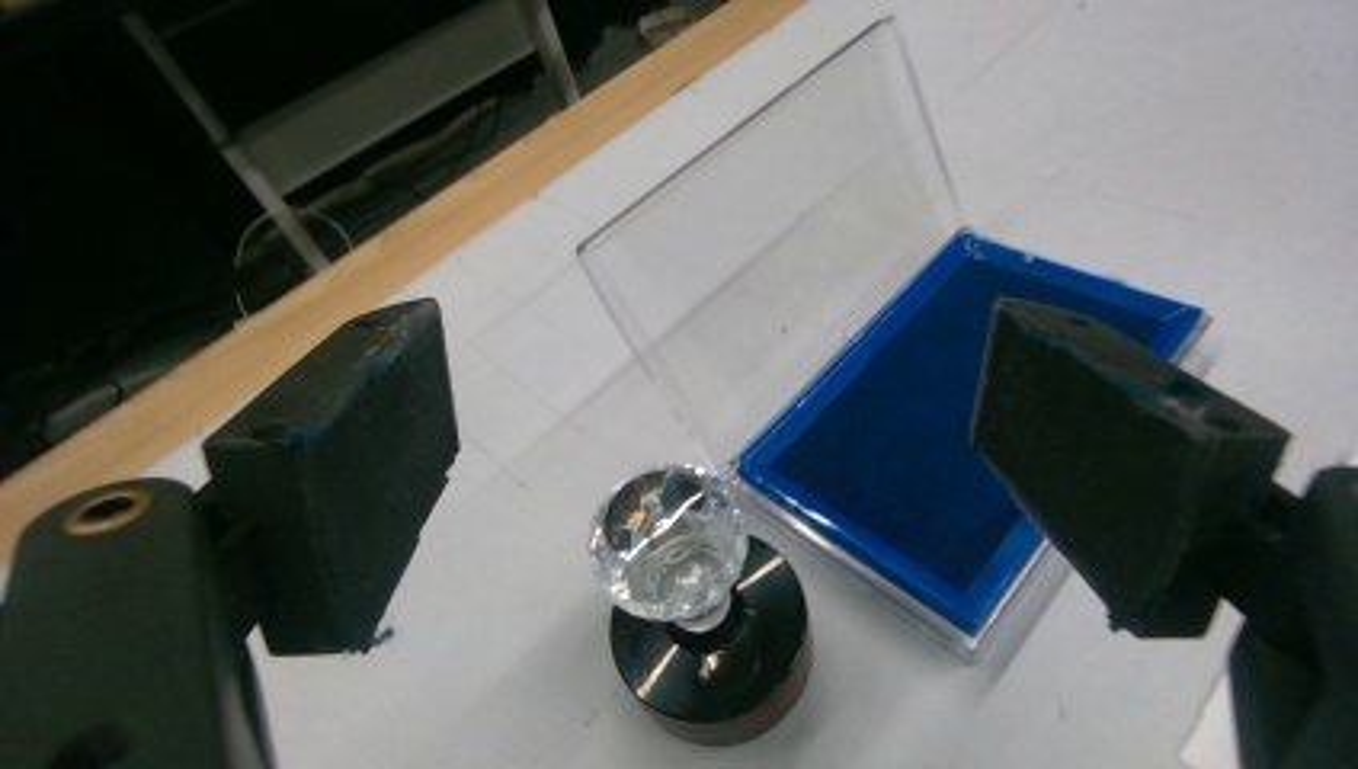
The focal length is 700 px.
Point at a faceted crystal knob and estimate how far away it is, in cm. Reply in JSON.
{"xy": [667, 536], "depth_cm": 14.2}
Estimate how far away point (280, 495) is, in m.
0.067
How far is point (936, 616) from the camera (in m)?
0.178
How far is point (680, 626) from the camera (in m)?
0.170
